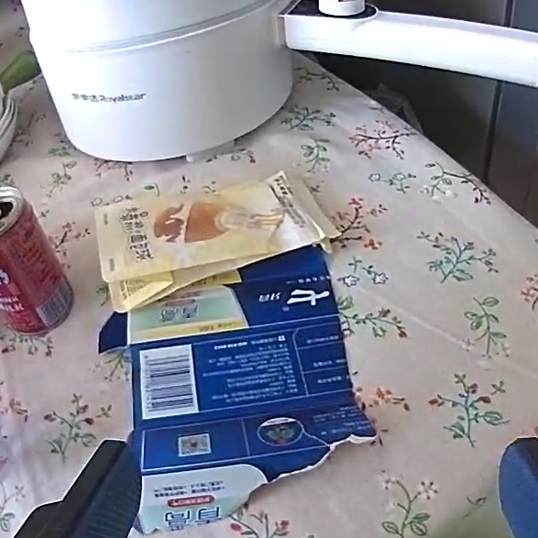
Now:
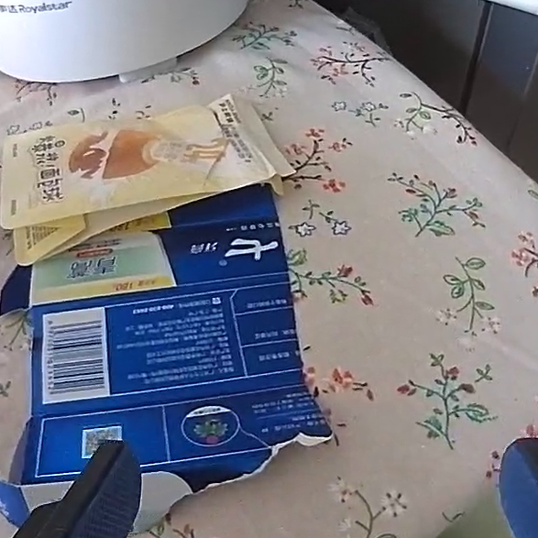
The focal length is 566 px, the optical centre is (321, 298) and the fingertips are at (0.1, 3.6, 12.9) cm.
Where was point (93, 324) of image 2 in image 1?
[181, 358]
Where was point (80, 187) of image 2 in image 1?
[166, 249]
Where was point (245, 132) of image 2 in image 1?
[297, 202]
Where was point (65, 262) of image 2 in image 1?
[156, 310]
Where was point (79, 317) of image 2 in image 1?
[170, 352]
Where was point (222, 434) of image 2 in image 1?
[290, 437]
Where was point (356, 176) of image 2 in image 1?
[391, 235]
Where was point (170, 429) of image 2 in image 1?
[248, 435]
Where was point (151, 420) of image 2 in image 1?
[232, 428]
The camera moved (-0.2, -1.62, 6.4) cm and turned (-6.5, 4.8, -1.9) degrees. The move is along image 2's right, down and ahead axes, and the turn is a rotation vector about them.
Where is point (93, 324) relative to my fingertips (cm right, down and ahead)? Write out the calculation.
Same point in image 1: (181, 358)
Lens distortion: too large to triangulate
Depth ≈ 23.8 cm
Right of the camera ≈ -10.2 cm
Down from the camera ≈ 1.2 cm
Offset = (right, down, depth) − fingertips = (-10.2, 1.2, 23.8) − (0.1, 3.6, 12.9) = (-10.3, -2.4, 10.9) cm
Between the fingers? no
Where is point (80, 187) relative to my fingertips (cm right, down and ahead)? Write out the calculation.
Same point in image 1: (166, 249)
Lens distortion: too large to triangulate
Depth ≈ 25.4 cm
Right of the camera ≈ -11.8 cm
Down from the camera ≈ -5.4 cm
Offset = (right, down, depth) − fingertips = (-11.8, -5.4, 25.4) − (0.1, 3.6, 12.9) = (-11.9, -9.0, 12.5) cm
Between the fingers? no
